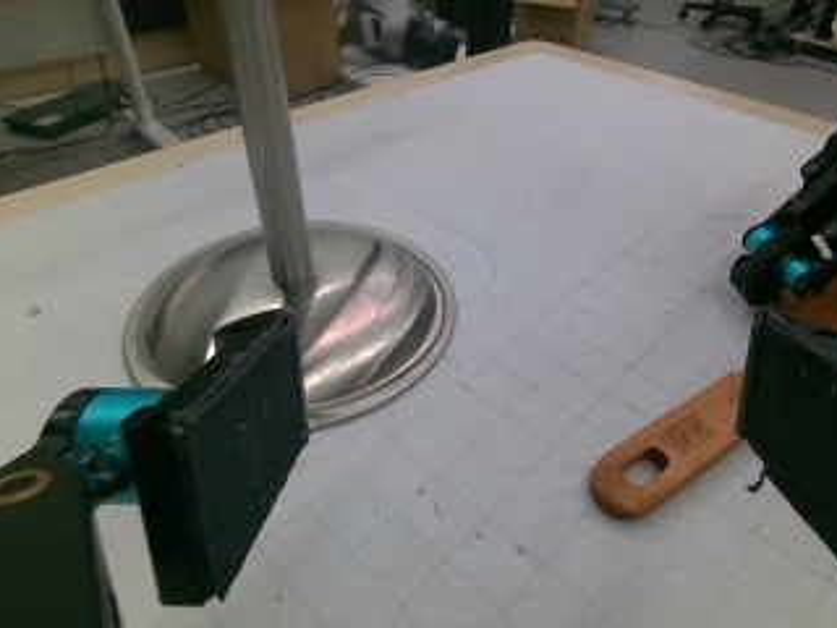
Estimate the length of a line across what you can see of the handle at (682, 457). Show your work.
True size ≈ 2.5 cm
Opposite edges: (657, 419), (696, 478)
Size in the image = √((696 − 657)² + (478 − 419)²) = 71 px
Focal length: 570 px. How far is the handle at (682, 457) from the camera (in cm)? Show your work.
Depth = focal length × true size ÷ size in the image = 570 × 2.5 ÷ 71 = 20.1 cm
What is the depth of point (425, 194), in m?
0.356
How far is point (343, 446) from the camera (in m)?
0.211
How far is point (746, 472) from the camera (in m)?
0.210
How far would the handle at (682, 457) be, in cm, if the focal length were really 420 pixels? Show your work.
Depth = focal length × true size ÷ size in the image = 420 × 2.5 ÷ 71 = 14.8 cm
